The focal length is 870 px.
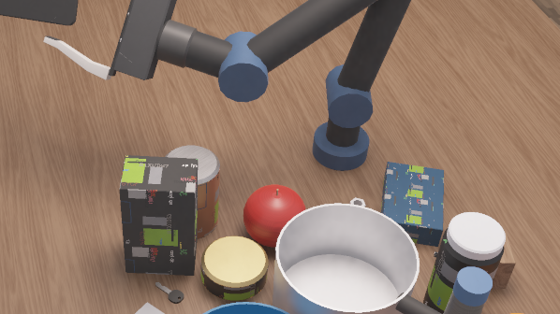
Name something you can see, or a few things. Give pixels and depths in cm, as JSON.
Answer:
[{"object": "jar", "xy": [463, 250], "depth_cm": 98.7}, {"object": "can", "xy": [234, 268], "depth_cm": 108.1}, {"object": "box", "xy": [415, 201], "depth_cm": 119.3}]

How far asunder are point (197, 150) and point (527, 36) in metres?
0.731

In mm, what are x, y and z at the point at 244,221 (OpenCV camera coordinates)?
(-46, 84, 1135)

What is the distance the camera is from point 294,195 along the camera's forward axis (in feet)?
3.714

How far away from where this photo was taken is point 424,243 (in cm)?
117.9

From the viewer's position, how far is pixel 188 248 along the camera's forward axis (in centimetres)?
107.4

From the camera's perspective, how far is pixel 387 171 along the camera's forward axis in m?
1.233

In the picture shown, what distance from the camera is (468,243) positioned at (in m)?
0.988

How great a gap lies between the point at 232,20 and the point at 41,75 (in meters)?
0.354

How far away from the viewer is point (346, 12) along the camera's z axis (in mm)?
1077

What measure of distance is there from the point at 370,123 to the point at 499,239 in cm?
40.8

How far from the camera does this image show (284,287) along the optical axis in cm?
101.0

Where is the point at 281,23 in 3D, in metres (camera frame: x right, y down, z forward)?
(0.002, -0.165, 1.085)

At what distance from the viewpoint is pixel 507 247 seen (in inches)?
44.07
